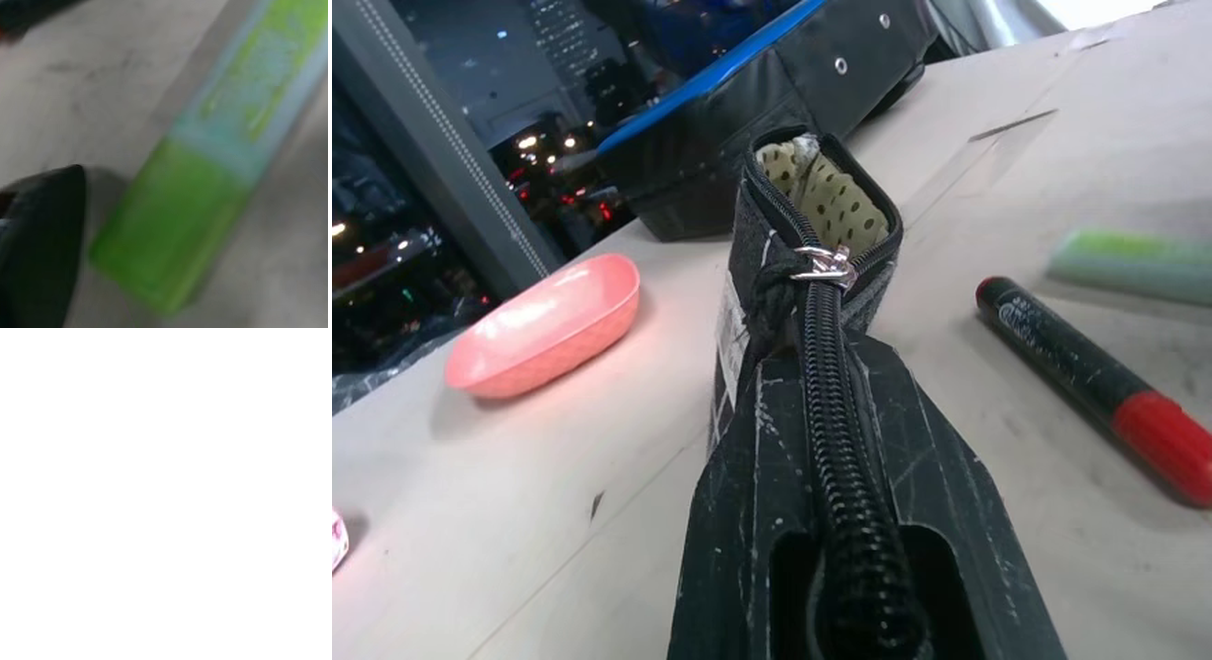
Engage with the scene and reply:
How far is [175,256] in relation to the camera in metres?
0.089

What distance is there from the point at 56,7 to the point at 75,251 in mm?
73

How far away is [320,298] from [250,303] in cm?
1.6

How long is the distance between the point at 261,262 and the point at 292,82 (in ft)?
0.143

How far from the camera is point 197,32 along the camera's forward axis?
0.366 ft

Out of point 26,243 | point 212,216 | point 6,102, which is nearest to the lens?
point 26,243

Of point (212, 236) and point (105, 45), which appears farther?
point (105, 45)

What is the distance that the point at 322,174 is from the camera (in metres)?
0.097

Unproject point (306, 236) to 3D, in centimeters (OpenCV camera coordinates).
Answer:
(3.4, 1.7, 9.5)

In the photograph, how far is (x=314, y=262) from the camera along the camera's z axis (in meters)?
0.093

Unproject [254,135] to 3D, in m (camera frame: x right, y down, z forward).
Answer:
(0.021, -0.007, 0.093)

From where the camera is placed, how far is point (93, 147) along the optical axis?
4.24 inches

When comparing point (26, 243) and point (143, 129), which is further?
point (143, 129)

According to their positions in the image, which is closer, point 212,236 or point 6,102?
point 212,236

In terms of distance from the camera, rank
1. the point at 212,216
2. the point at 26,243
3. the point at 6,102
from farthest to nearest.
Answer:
the point at 6,102, the point at 212,216, the point at 26,243

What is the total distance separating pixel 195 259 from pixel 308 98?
0.049 meters

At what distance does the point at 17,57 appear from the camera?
0.117 metres

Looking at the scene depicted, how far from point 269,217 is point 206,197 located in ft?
0.059

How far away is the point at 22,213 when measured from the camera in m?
0.070

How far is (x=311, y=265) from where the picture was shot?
0.093 m

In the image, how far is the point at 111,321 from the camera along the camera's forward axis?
0.092 m

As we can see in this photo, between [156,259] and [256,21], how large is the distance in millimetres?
63

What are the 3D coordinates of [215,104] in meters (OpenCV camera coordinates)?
(0.012, -0.014, 0.095)
